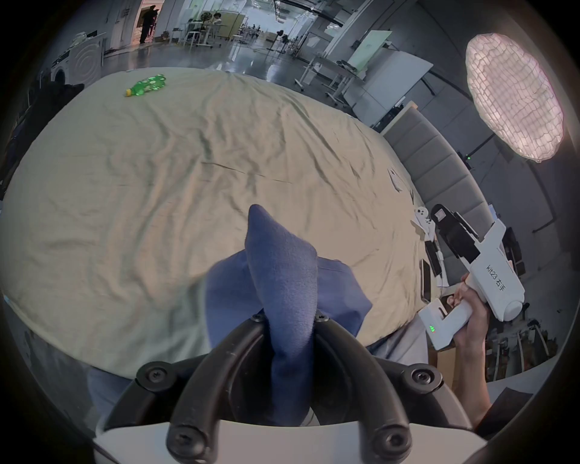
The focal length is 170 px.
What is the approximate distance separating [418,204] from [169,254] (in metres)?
1.039

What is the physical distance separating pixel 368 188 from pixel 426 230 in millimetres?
410

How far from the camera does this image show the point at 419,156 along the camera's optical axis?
2.599 ft

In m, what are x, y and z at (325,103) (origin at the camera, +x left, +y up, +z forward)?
(-0.611, 2.249, 2.398)

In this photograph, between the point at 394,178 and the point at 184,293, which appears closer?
the point at 184,293

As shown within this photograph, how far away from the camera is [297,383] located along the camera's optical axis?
0.232 feet

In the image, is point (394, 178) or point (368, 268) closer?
point (368, 268)

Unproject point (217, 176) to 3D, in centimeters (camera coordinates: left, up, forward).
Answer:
(14.3, 11.2, 30.9)

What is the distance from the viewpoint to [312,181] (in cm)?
42.9

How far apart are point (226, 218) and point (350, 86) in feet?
14.719

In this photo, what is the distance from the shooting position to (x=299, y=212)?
14.28 inches

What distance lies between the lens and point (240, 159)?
1.163 ft

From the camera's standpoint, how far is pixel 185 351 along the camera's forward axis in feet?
0.560

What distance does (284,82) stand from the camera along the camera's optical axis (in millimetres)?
2248

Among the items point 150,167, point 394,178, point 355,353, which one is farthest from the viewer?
point 394,178

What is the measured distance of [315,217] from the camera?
1.236 feet

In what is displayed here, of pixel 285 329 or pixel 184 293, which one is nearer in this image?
pixel 285 329

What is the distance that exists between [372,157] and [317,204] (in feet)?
1.775

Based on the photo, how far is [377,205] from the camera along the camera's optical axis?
52.9cm

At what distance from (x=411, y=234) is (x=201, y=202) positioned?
707 millimetres

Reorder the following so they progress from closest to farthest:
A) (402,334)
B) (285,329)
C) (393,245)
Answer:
1. (285,329)
2. (402,334)
3. (393,245)

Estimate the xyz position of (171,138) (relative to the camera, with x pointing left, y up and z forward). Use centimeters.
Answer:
(27.2, 21.6, 29.4)

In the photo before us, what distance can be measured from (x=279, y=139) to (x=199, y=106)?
280 mm
